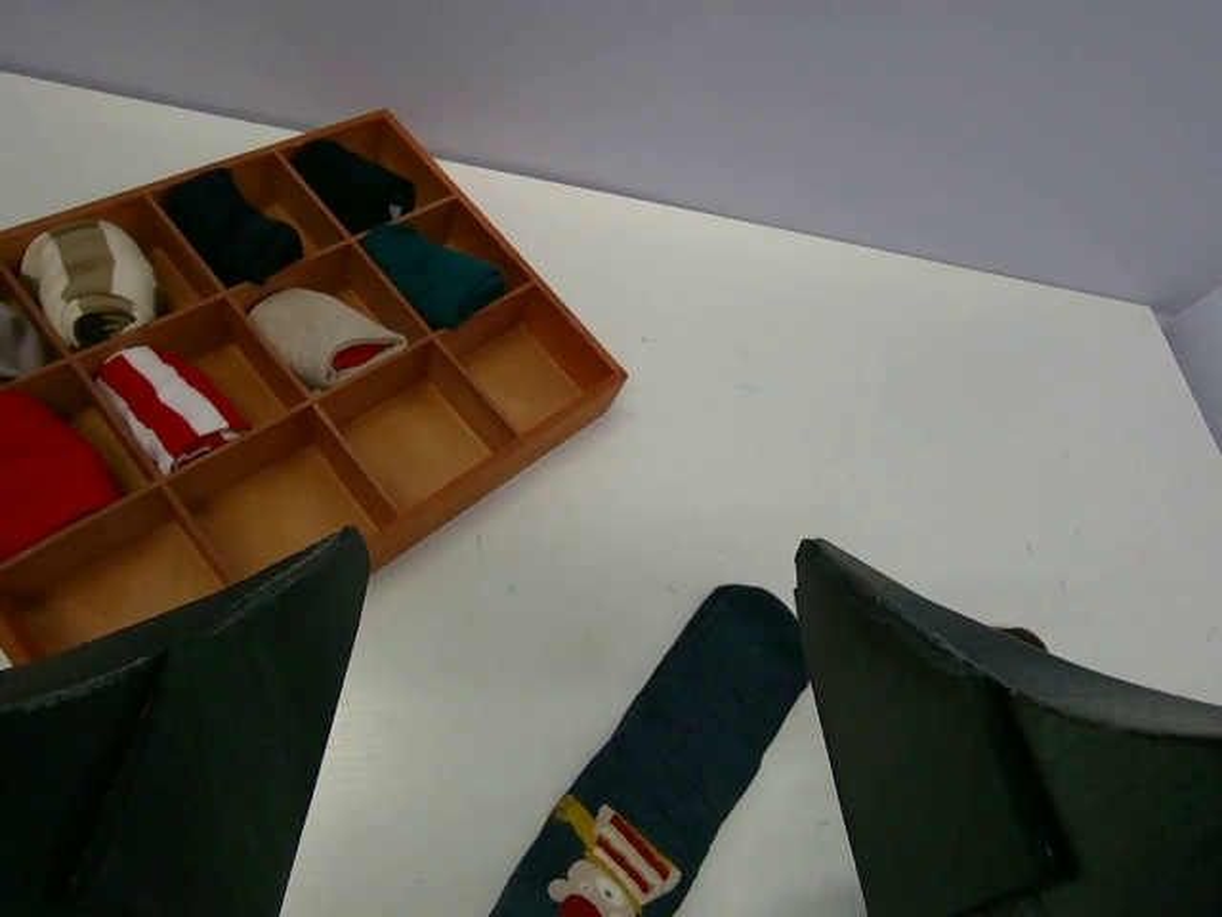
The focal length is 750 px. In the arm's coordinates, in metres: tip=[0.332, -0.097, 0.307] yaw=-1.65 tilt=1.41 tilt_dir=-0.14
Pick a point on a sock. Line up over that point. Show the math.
Sock: at (621, 849)
Going straight down, the gripper lands at: (417, 758)
Gap right in the picture ≈ 0.110 m
Gap up in the picture ≈ -0.040 m
Picture right, in the arm's axes = (cos(yaw), sin(yaw)) = (cos(-1.65), sin(-1.65)) = (-0.079, -0.997)
Picture up, in the arm's axes = (-sin(yaw), cos(yaw)) = (0.997, -0.079)
Move = gap right * picture right + gap up * picture up = 0.110 * (-0.079, -0.997) + (-0.040) * (0.997, -0.079) = (-0.049, -0.107) m
New position = tip + move = (0.332, -0.097) + (-0.049, -0.107) = (0.283, -0.204) m
Length of the move = sqrt((-0.049)^2 + (-0.107)^2) = 0.118 m
Lined up to begin with (within 0.02 m)? 0.118 >= 0.02, so no
